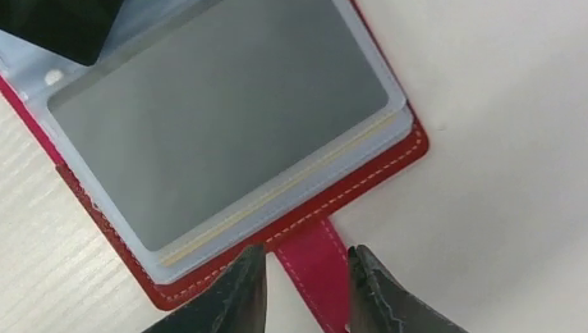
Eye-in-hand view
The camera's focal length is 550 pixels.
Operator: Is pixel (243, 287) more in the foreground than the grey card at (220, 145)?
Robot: Yes
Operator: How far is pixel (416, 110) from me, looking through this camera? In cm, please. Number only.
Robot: 17.9
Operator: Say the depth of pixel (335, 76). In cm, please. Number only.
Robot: 16.3
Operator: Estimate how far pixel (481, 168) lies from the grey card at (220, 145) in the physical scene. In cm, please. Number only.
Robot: 8.7
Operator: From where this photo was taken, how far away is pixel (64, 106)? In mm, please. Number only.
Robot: 158
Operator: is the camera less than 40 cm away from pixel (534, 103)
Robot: Yes
